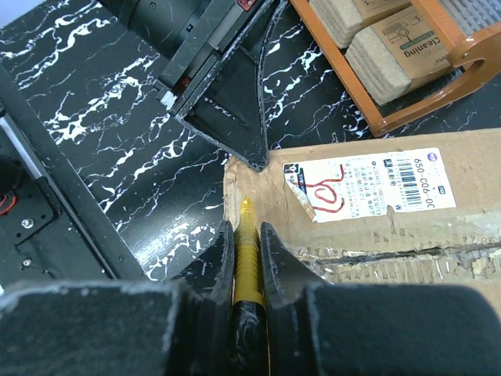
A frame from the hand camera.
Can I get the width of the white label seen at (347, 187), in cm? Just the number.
4.9
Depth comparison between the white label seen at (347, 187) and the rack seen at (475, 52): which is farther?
rack
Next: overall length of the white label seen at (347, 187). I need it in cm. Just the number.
11.9
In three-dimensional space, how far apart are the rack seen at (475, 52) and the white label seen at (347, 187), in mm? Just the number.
215
